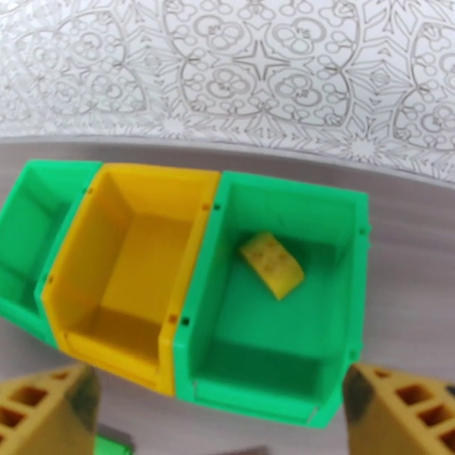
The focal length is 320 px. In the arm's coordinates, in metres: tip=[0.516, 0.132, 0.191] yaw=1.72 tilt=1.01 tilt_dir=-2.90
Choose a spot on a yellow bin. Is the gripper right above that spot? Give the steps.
Yellow bin: pixel (115, 289)
Where the gripper would land: (256, 388)
Gap right in the image: about -0.139 m
Gap up in the image: about 0.095 m
Image right, in the arm's axes = (cos(yaw), sin(yaw)) = (cos(1.72), sin(1.72)) = (-0.149, 0.989)
Image up, in the arm's axes = (-sin(yaw), cos(yaw)) = (-0.989, -0.149)
Move = gap right * image right + gap up * image up = -0.139 * (-0.149, 0.989) + 0.095 * (-0.989, -0.149) = (-0.073, -0.152) m
Goal = tip + move = (0.516, 0.132) + (-0.073, -0.152) = (0.443, -0.020) m
Length of the move = sqrt((-0.073)^2 + (-0.152)^2) = 0.169 m
Lined up (within 0.02 m)? 0.169 >= 0.02, so no
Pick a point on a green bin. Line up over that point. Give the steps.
Green bin: pixel (257, 356)
Where the gripper would land: (256, 388)
Gap right in the image: about -0.002 m
Gap up in the image: about 0.030 m
Image right, in the arm's axes = (cos(yaw), sin(yaw)) = (cos(1.72), sin(1.72)) = (-0.149, 0.989)
Image up, in the arm's axes = (-sin(yaw), cos(yaw)) = (-0.989, -0.149)
Move = gap right * image right + gap up * image up = -0.002 * (-0.149, 0.989) + 0.030 * (-0.989, -0.149) = (-0.029, -0.006) m
Goal = tip + move = (0.516, 0.132) + (-0.029, -0.006) = (0.487, 0.126) m
Length of the move = sqrt((-0.029)^2 + (-0.006)^2) = 0.030 m
Lined up before the move (within 0.02 m)? 0.030 >= 0.02, so no
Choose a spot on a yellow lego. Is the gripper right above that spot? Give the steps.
Yellow lego: pixel (278, 267)
Where the gripper would land: (256, 388)
Gap right in the image: about 0.020 m
Gap up in the image: about 0.102 m
Image right, in the arm's axes = (cos(yaw), sin(yaw)) = (cos(1.72), sin(1.72)) = (-0.149, 0.989)
Image up, in the arm's axes = (-sin(yaw), cos(yaw)) = (-0.989, -0.149)
Move = gap right * image right + gap up * image up = 0.020 * (-0.149, 0.989) + 0.102 * (-0.989, -0.149) = (-0.104, 0.005) m
Goal = tip + move = (0.516, 0.132) + (-0.104, 0.005) = (0.412, 0.137) m
Length of the move = sqrt((-0.104)^2 + 0.005^2) = 0.104 m
Lined up (within 0.02 m)? 0.104 >= 0.02, so no
